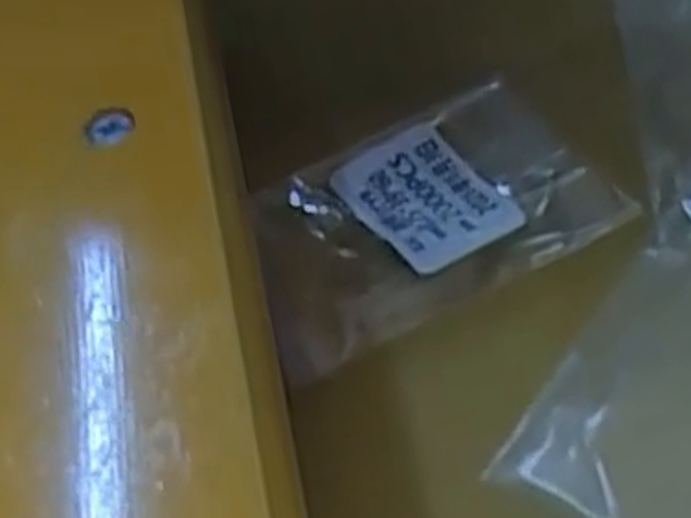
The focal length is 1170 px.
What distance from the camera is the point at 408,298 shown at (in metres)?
0.175

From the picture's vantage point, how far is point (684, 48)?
0.197 meters

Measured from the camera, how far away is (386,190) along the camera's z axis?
0.619 ft

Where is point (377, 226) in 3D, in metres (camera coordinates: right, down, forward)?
(0.005, -0.005, 0.183)

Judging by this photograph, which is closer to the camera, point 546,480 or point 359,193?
point 546,480

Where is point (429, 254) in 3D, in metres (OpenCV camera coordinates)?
(0.013, -0.001, 0.175)

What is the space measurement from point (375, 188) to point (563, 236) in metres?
0.031

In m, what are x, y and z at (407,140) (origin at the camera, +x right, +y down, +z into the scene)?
(0.010, -0.020, 0.193)

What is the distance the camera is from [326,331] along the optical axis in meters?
0.173

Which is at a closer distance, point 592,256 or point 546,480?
point 546,480

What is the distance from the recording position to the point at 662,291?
6.58 inches

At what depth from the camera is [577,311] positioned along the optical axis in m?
0.169

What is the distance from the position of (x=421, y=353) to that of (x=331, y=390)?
0.014 meters

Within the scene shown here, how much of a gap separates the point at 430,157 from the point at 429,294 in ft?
0.090

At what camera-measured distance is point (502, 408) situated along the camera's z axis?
16.2cm

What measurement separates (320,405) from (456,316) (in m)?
0.024

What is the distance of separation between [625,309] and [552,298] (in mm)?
11

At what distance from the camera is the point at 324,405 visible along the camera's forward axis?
0.541 feet

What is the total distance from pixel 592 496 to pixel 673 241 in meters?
0.043

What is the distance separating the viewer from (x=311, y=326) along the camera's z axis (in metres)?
0.174
